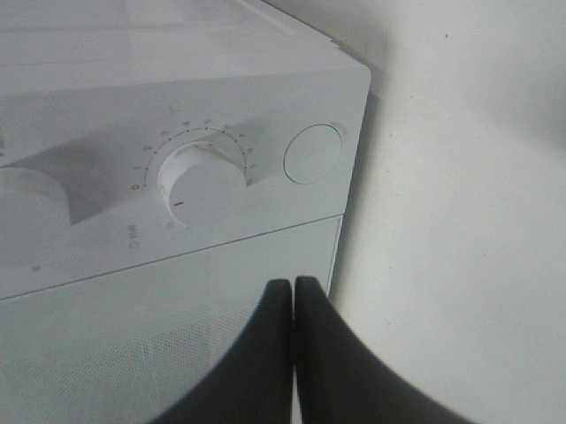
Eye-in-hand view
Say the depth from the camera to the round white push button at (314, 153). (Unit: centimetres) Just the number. 22.9
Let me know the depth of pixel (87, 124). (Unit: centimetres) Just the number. 17.6
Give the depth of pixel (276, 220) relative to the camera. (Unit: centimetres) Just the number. 24.3
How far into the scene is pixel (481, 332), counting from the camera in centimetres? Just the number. 18.9
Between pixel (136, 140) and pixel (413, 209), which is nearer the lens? pixel (136, 140)
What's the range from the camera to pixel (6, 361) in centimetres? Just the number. 21.7
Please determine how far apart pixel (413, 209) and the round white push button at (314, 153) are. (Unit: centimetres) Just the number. 5.7
